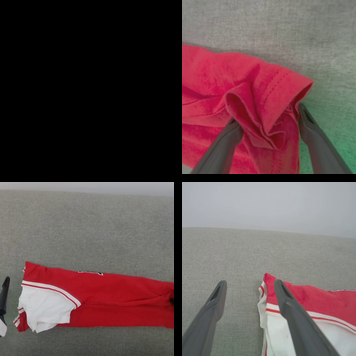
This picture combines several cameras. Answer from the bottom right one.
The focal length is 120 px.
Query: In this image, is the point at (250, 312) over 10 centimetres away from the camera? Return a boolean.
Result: True
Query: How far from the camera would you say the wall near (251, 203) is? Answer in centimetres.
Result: The camera is 47.1 centimetres from the wall near (251, 203).
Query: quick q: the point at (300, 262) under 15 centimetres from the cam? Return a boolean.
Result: False
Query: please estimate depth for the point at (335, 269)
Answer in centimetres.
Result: Roughly 30.2 centimetres.
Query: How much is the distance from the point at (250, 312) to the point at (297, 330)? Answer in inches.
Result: Somewhere around 5.6 inches.
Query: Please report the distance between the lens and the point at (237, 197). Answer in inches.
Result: Close to 17.5 inches.
